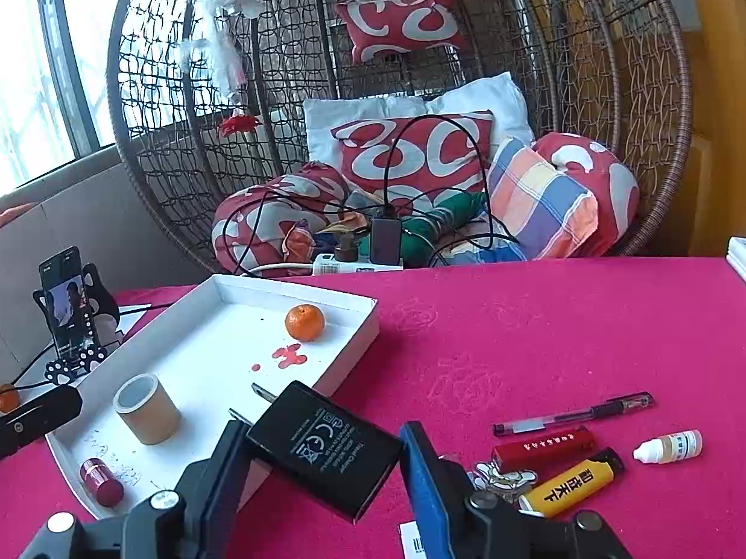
Determine if the black plug charger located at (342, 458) sits right or left of the yellow lighter in the picture.
left
Depth relative to the camera, the yellow lighter vs the black plug charger: closer or farther?
farther
The black plug charger wider than 1.3 cm?
yes
